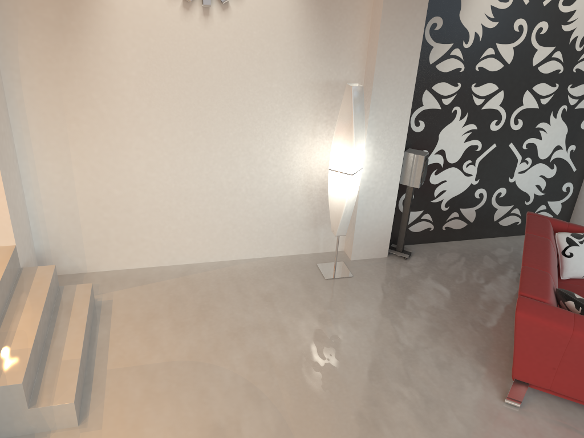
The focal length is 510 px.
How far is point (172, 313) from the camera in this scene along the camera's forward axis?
13.7 feet

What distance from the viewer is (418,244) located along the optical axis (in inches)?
215

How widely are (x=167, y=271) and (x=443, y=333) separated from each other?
2.52 metres

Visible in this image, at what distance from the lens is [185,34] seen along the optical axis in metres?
3.96

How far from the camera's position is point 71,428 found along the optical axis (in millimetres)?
3096

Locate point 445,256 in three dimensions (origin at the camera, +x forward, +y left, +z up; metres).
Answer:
(5.28, -1.60, -0.39)

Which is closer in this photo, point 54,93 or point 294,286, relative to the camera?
point 54,93

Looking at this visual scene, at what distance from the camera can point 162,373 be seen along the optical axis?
3.55 m

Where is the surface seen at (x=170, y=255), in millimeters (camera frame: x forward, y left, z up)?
(4774, 1149, -342)

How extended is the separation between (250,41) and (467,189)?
276 centimetres

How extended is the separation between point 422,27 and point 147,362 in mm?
3431

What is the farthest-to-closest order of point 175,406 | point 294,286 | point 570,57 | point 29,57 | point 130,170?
point 570,57 → point 294,286 → point 130,170 → point 29,57 → point 175,406

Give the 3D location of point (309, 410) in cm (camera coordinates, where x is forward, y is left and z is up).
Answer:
(332, -11, -126)

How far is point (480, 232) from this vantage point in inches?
222

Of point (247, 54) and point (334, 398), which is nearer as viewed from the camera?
point (334, 398)

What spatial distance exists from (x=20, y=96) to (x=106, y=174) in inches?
34.0

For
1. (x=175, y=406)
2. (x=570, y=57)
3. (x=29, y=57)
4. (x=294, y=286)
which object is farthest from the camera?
(x=570, y=57)

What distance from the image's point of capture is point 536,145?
17.4 feet

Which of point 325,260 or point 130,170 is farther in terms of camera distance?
point 325,260

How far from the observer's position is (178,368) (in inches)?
142

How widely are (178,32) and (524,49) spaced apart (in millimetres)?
3196

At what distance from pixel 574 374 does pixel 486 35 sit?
9.82 feet

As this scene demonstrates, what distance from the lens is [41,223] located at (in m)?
4.32
